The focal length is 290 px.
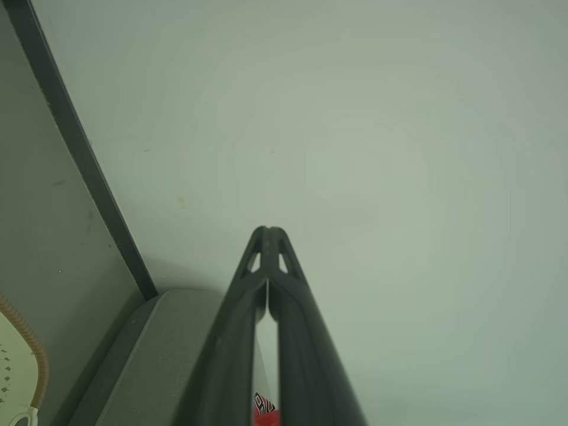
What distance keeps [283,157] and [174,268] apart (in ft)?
1.33

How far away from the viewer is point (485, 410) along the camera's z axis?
102.0cm

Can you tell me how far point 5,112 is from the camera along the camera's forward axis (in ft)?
1.45

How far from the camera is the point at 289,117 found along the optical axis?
53.4cm

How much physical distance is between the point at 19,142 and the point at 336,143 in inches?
22.51

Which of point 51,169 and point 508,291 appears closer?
point 51,169

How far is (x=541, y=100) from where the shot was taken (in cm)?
50.5

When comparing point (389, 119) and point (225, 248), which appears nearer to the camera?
point (389, 119)

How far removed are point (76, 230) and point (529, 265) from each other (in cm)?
102.7

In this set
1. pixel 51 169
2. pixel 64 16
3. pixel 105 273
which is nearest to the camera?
pixel 64 16

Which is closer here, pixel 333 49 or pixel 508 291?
pixel 333 49

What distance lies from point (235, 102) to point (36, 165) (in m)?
0.39

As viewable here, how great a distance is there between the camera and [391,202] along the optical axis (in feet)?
2.04

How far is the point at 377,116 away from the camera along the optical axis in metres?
0.54

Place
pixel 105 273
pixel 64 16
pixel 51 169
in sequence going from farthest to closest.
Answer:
1. pixel 105 273
2. pixel 51 169
3. pixel 64 16

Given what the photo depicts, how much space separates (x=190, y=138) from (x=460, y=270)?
68.1 cm

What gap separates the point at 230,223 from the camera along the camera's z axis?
0.65 m

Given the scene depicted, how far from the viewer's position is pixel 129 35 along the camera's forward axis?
18.19 inches

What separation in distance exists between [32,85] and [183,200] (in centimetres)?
34.6

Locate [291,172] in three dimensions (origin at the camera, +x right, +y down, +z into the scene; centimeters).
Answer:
(1.5, -8.2, 58.8)

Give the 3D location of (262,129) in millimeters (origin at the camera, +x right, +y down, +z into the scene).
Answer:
(-39, -156, 545)

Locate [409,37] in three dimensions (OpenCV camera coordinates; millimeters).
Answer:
(199, -280, 473)

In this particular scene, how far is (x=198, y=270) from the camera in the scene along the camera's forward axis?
721 mm
